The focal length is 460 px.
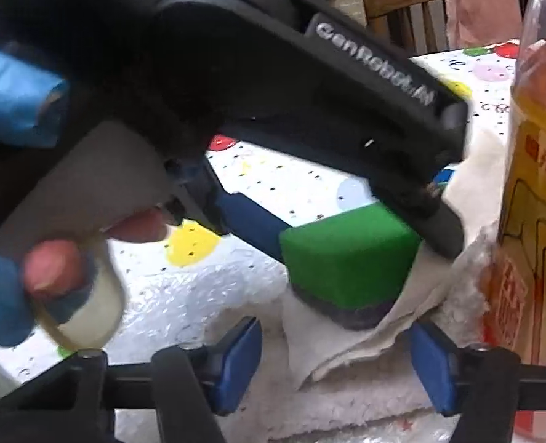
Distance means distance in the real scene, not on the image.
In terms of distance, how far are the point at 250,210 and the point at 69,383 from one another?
12.6cm

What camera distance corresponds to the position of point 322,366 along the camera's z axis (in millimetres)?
169

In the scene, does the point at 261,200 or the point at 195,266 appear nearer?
the point at 195,266

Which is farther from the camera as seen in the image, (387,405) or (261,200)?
(261,200)

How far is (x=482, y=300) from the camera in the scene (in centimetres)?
14.7

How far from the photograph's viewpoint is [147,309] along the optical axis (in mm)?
275

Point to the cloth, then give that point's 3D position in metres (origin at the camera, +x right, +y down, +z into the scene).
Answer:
[349,343], at (0.028, 0.045, 0.164)

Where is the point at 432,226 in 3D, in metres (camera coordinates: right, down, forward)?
(0.051, 0.001, 0.141)

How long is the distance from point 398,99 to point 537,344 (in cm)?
8.9

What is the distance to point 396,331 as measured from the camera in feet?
0.511

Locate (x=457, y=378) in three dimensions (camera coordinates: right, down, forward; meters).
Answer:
(0.041, 0.036, 0.093)

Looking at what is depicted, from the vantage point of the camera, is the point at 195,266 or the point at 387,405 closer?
the point at 387,405

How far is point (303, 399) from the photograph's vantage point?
17.6 cm

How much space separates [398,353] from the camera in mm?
180

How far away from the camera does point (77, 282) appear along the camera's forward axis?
10.8cm

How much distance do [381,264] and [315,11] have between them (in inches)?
3.87

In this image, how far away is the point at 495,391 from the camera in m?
0.078

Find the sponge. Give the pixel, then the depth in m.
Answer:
[349,259], 0.165 m

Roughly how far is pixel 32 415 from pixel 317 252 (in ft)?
0.411
